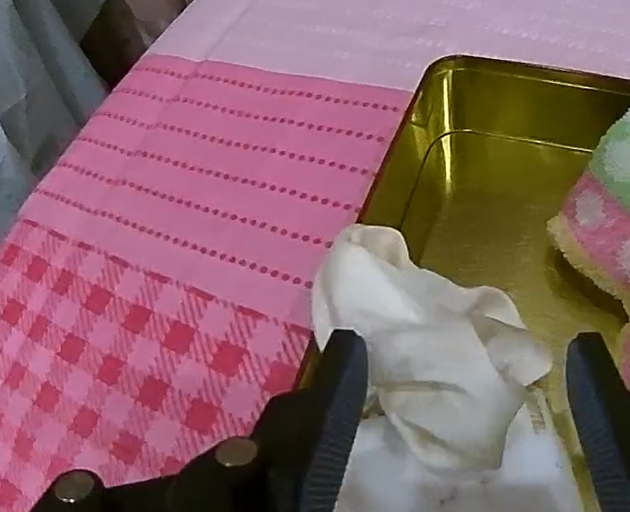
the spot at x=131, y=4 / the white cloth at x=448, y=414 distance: 52.5 centimeters
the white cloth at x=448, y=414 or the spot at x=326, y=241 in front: the white cloth at x=448, y=414
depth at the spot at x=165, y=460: 21.1 centimeters
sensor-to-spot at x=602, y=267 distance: 17.8 centimeters
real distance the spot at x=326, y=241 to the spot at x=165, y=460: 11.5 centimeters
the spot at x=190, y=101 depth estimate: 31.1 centimeters
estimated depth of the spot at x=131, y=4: 51.4 centimeters
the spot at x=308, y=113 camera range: 28.4 centimeters
